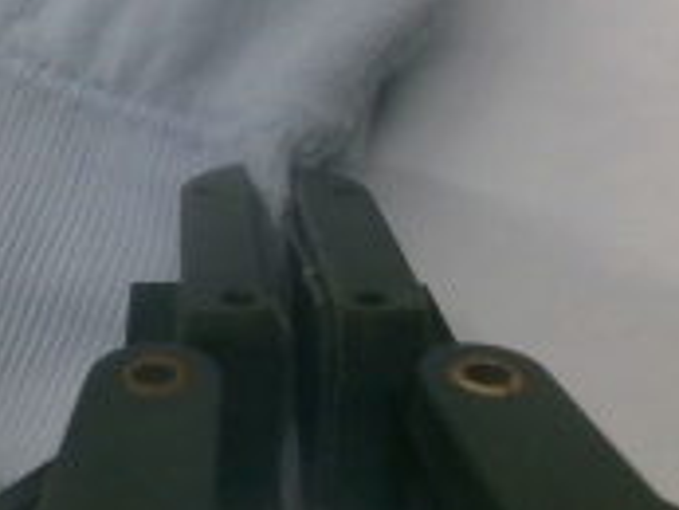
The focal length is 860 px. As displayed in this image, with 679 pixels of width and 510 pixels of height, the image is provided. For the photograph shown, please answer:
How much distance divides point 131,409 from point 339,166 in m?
0.054

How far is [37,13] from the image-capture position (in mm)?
128

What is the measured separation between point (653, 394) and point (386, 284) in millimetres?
51

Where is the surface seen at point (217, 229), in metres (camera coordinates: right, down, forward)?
(-0.013, -0.003, 0.088)

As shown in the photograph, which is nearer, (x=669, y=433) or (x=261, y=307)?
(x=261, y=307)

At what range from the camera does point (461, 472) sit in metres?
0.066

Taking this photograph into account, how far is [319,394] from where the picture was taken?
0.263 feet

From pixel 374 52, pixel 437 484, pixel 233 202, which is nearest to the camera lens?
pixel 437 484

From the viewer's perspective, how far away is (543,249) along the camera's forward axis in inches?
4.81

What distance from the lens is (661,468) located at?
115 mm

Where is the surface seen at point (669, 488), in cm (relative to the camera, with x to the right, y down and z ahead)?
(3.9, 2.8, 11.4)

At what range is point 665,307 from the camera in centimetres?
11.9

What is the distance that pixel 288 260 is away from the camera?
0.092 m

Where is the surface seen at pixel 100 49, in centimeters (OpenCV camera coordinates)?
(-3.6, -3.1, 12.2)

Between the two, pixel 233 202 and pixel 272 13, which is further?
pixel 272 13

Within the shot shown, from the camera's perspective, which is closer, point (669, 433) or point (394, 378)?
point (394, 378)

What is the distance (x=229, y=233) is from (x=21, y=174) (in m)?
0.042

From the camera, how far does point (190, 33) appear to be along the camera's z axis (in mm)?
121

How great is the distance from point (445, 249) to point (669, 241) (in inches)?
1.13

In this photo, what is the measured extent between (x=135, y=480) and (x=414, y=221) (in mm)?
76

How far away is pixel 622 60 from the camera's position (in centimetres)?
13.2

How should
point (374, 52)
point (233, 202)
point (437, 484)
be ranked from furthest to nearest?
point (374, 52) → point (233, 202) → point (437, 484)

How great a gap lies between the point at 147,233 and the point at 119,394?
45 mm
